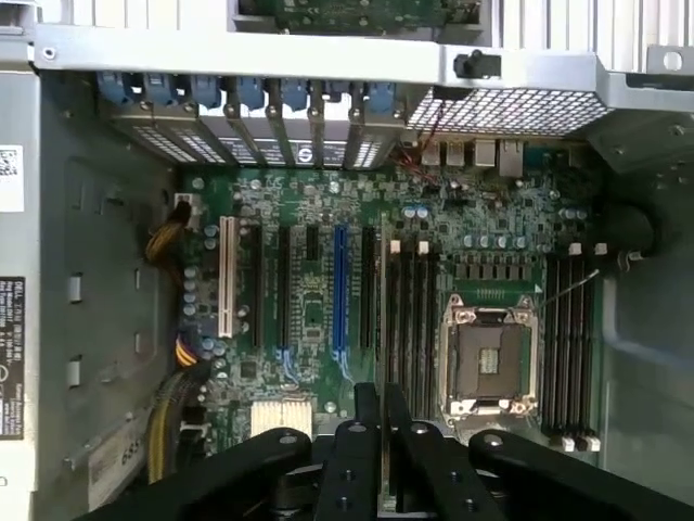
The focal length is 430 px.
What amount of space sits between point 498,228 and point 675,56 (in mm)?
153

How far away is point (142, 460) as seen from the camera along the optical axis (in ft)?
0.884

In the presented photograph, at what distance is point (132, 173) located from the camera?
24.6cm

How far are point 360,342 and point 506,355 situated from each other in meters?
0.114

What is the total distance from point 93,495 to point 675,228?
36.7cm

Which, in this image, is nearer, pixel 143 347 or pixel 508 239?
pixel 143 347

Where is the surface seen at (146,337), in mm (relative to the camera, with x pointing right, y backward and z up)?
(-127, -272, -46)

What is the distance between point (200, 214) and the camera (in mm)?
309

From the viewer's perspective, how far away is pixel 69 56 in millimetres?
161

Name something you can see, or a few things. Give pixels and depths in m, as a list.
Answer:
- CPU socket (489, 357): 0.327 m

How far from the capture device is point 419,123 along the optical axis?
0.268 m

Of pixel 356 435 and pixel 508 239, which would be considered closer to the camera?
pixel 356 435

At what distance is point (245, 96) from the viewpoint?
19.6 cm

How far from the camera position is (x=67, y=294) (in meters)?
0.185

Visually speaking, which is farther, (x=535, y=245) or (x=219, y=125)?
(x=535, y=245)

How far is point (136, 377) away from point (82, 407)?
5.8 cm

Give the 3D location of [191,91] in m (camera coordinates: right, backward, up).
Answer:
(-0.073, -0.201, 0.082)

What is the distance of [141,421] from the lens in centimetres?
26.6
